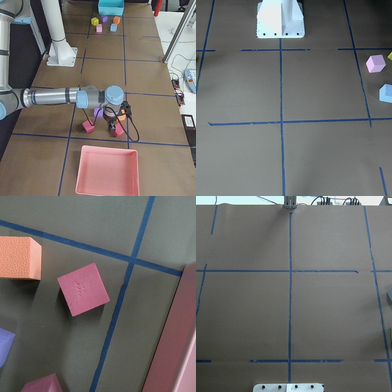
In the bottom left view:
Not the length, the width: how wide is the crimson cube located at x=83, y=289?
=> Approximately 5.9 cm
